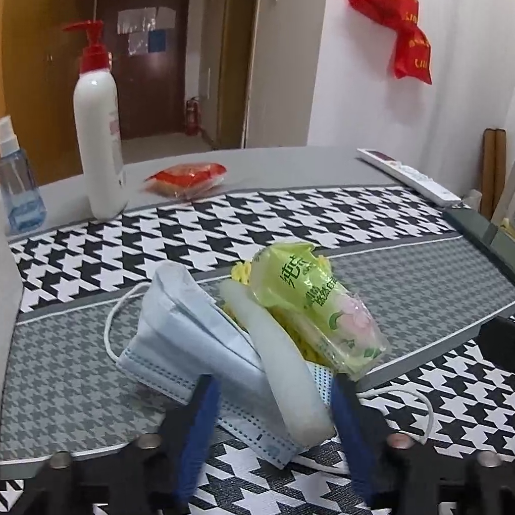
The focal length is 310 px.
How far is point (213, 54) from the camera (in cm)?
218.9
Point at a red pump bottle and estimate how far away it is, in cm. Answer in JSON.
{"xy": [99, 141], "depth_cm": 21.6}
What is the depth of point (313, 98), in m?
1.103
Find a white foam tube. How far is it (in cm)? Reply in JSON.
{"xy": [285, 369], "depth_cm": 12.0}
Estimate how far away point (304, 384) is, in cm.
11.5
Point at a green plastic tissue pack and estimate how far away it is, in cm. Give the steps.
Position in the image: (316, 303)
Endpoints: (262, 249), (370, 368)
Span in pixels = sqrt((370 - 262)^2 + (368 - 249)^2) = 161 px
Actual span ≈ 7.9 cm
Depth = focal length * actual span / span in pixels = 310 * 7.9 / 161 = 15.2 cm
